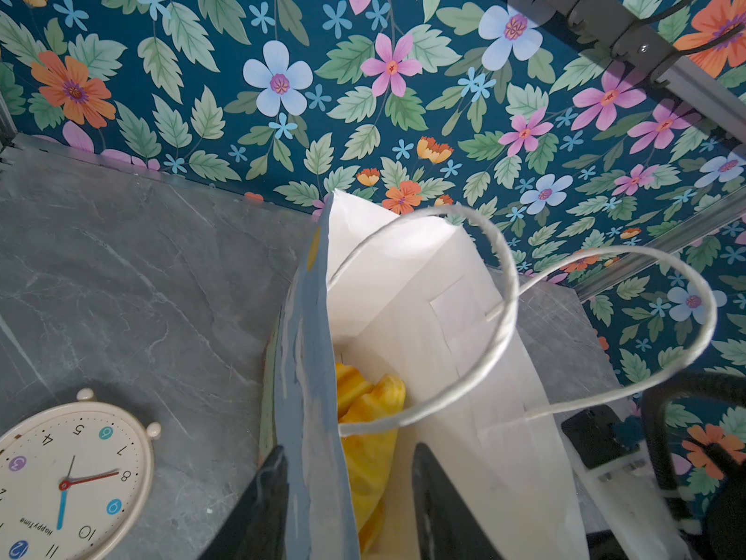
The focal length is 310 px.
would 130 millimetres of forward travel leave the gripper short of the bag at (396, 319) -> yes
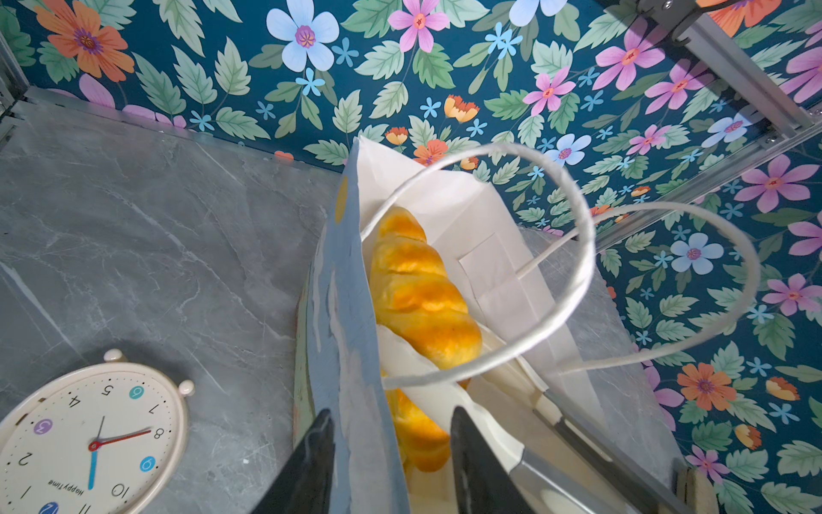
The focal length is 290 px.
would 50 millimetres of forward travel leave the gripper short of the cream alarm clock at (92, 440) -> yes
